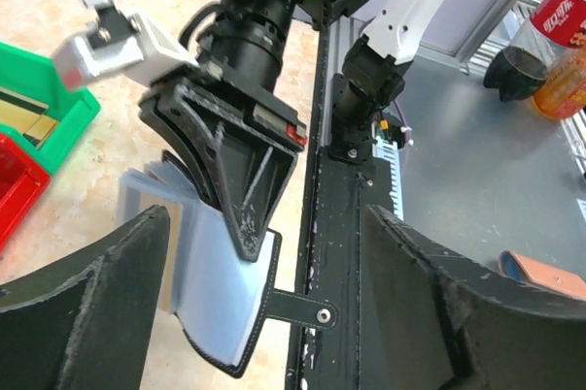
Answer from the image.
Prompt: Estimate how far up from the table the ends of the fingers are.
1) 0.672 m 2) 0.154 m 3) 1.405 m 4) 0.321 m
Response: 4) 0.321 m

